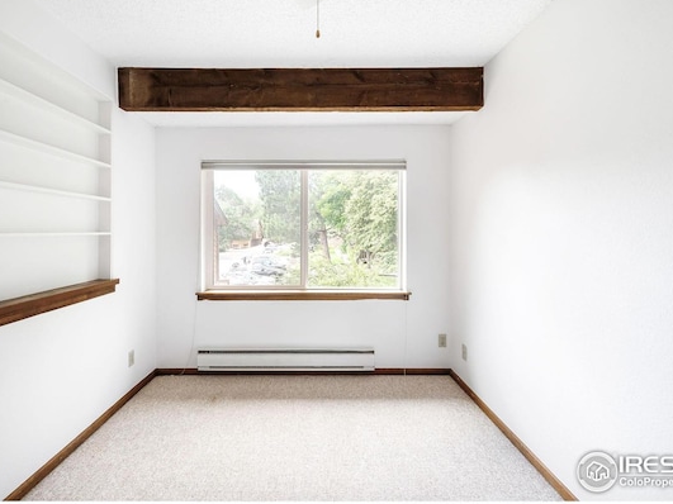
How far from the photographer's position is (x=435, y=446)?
2307mm

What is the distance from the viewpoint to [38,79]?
78.6 inches

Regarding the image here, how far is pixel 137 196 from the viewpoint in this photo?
9.68 ft

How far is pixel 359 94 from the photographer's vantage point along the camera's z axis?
2.70 m

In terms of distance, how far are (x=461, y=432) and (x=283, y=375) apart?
1.54 meters

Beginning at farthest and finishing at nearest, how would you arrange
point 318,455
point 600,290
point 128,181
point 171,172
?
point 171,172 > point 128,181 > point 318,455 > point 600,290

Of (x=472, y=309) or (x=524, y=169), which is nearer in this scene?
(x=524, y=169)

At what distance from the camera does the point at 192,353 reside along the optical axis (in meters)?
3.34

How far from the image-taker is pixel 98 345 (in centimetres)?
244

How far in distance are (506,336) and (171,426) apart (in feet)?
7.43

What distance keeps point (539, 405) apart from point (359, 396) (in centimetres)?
130

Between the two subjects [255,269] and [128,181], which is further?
[255,269]

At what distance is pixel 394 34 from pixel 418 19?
0.19 meters

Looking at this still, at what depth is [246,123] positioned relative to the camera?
3.21 m

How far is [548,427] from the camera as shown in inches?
78.9

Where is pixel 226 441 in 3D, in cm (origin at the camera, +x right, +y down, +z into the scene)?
(-68, 116, 232)

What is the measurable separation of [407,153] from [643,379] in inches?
95.1

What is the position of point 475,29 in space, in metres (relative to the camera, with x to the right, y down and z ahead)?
(0.82, -1.31, 2.20)

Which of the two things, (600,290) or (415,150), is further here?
(415,150)

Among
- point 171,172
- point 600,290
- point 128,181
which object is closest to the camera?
point 600,290

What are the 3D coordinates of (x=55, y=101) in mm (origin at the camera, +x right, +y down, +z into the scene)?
(-1643, -878, 2136)

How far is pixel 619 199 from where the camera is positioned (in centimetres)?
152

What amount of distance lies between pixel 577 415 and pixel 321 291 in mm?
2089
